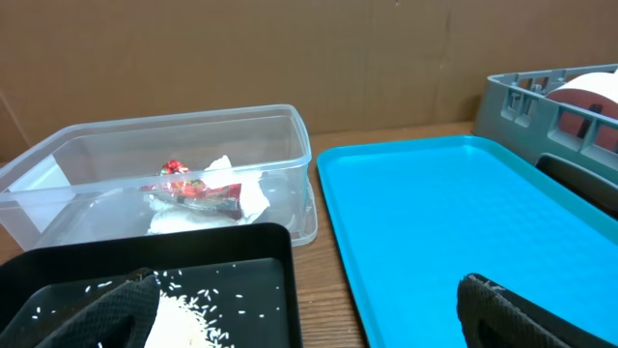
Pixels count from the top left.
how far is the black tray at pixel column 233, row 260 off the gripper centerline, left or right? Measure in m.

left by 0.081 m

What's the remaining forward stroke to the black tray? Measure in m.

approximately 0.187 m

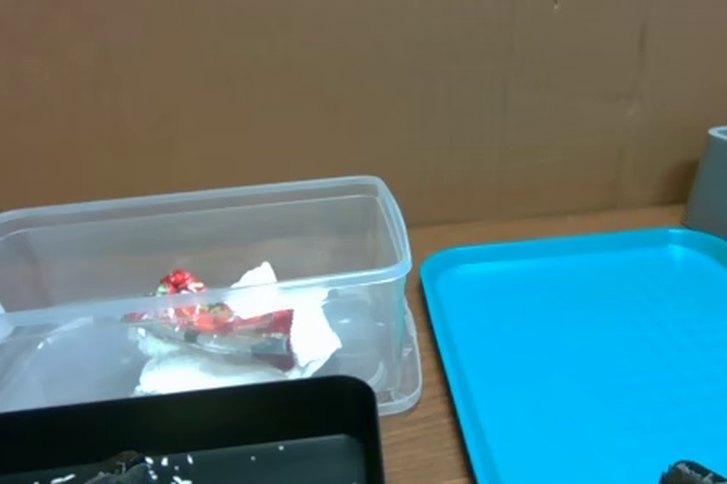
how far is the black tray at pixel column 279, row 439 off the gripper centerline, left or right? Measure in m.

left by 0.081 m

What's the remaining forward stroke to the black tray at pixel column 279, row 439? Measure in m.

approximately 0.187 m

